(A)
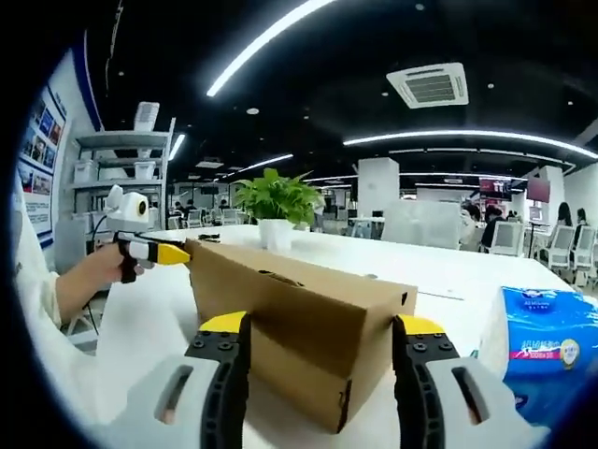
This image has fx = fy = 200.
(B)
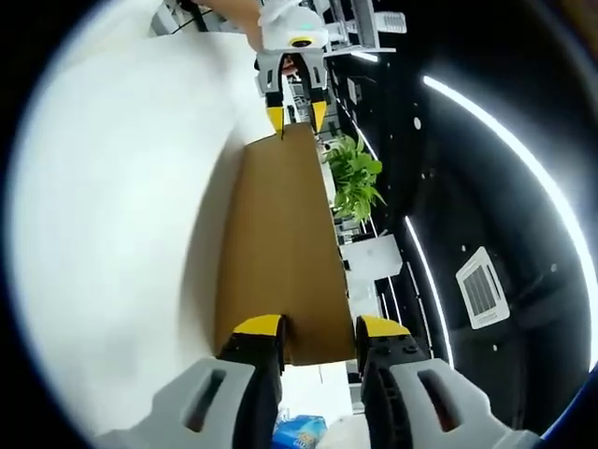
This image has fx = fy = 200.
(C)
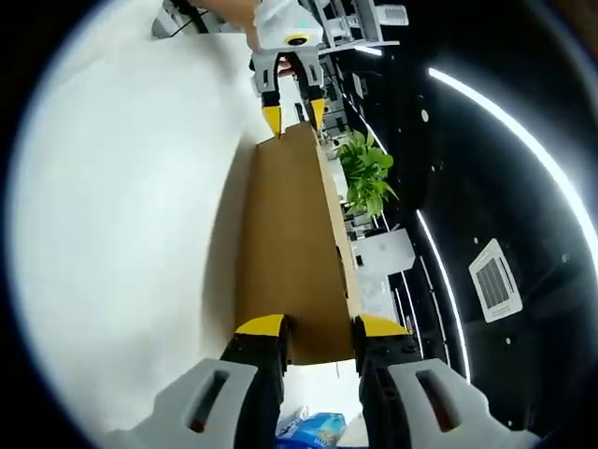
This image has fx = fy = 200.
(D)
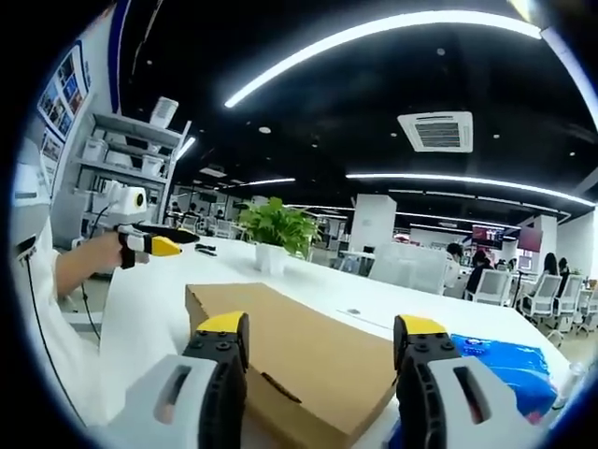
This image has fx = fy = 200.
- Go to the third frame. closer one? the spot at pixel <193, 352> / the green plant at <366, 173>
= spot at pixel <193, 352>
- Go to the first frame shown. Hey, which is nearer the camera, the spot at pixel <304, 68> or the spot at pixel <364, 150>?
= spot at pixel <304, 68>
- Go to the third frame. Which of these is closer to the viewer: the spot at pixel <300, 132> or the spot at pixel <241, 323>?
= spot at pixel <241, 323>
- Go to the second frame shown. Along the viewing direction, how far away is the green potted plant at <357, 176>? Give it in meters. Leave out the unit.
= 0.74
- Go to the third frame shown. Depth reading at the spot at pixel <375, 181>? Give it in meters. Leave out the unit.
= 0.74
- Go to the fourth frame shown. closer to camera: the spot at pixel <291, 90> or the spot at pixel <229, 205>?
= spot at pixel <291, 90>
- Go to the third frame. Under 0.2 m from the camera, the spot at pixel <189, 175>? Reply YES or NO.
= YES.
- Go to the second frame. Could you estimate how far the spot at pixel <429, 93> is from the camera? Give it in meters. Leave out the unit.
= 2.05
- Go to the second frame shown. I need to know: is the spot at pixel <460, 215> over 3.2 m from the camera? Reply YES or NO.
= NO.
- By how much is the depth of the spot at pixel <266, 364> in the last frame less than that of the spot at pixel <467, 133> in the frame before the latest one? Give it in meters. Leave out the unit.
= 1.60
